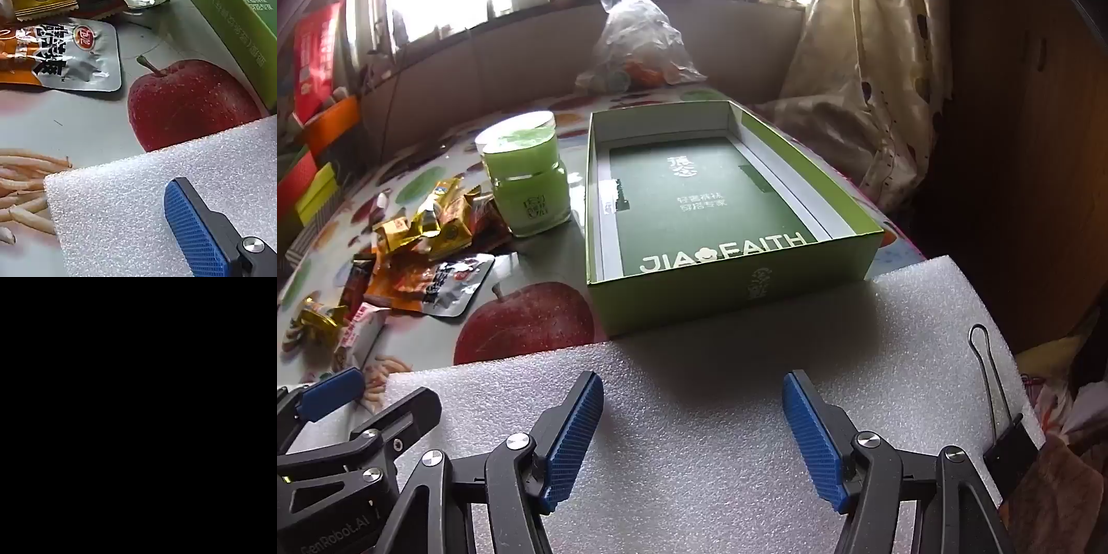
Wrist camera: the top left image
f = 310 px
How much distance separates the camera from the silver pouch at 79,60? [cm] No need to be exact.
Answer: Estimated at 15 centimeters.
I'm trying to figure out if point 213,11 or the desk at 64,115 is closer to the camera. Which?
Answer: the desk at 64,115
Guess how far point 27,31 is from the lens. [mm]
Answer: 153 millimeters from the camera.
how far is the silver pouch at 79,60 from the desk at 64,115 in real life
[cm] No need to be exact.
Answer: Around 3 centimeters, point to point.
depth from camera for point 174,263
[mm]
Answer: Point 174,263 sits about 117 millimeters away.
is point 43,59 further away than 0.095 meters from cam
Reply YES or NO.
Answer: YES
